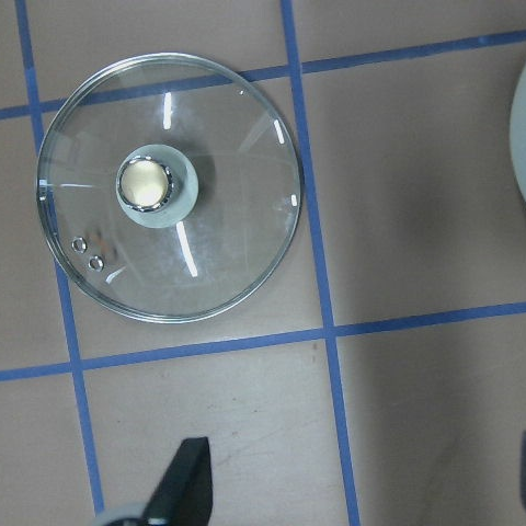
Width of the lid at pixel 170,174 please.
a: 15in
b: 24in
c: 9in
-> c
